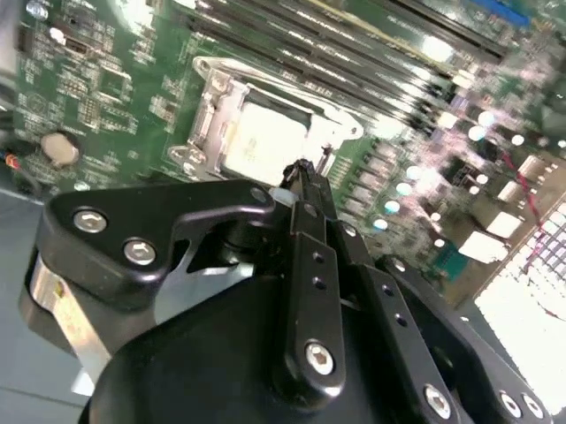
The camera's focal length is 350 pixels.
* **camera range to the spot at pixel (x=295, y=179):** 16 cm
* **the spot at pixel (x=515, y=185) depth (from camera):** 21 cm
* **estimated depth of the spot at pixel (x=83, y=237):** 7 cm
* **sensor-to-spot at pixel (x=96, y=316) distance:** 7 cm
